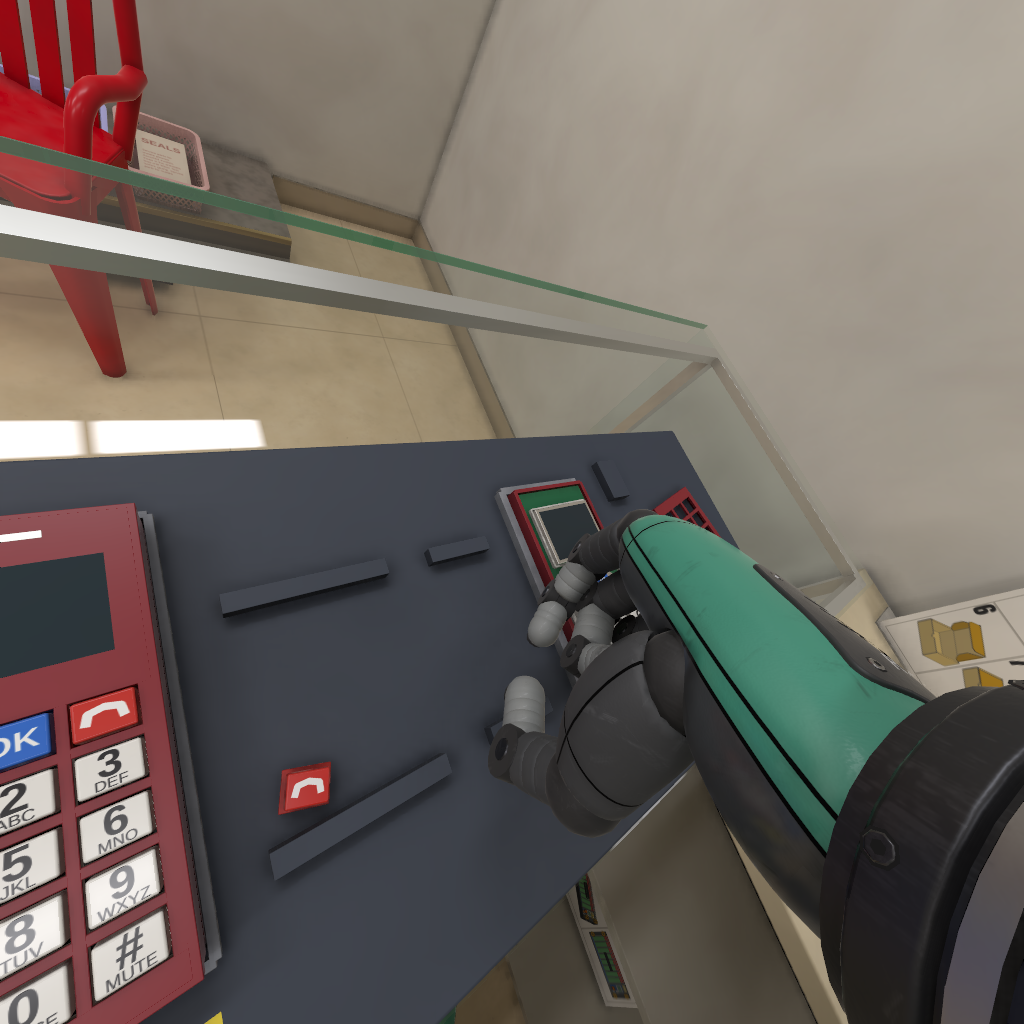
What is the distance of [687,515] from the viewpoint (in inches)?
13.96

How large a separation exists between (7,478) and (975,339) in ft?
3.460

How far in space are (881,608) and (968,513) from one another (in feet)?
0.660

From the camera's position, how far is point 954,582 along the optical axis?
69.2 cm

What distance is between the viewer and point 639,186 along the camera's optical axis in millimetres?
1021

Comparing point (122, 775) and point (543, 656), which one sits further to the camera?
point (543, 656)

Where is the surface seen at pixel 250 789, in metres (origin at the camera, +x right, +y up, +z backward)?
(-0.091, -0.097, -0.144)

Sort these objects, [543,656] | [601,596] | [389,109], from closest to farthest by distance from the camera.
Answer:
[601,596] → [543,656] → [389,109]

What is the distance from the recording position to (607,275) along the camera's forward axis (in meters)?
1.129

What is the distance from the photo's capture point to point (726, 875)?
0.684 m

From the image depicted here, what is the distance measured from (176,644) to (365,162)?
6.630 feet

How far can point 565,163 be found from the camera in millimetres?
1184

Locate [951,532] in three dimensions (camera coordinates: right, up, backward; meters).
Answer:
(0.735, -0.034, -0.687)

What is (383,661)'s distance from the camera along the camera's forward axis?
7.24 inches

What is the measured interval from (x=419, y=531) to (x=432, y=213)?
2.020 m

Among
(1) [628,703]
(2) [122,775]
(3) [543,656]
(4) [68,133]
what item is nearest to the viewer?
(1) [628,703]

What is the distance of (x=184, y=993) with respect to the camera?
118 millimetres

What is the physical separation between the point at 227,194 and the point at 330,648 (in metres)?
1.751

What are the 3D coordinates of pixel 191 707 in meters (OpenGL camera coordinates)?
(-0.113, -0.069, -0.145)

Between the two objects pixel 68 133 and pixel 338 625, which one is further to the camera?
pixel 68 133

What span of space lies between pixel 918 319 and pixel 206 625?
101.6 cm

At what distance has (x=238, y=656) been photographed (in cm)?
15.8
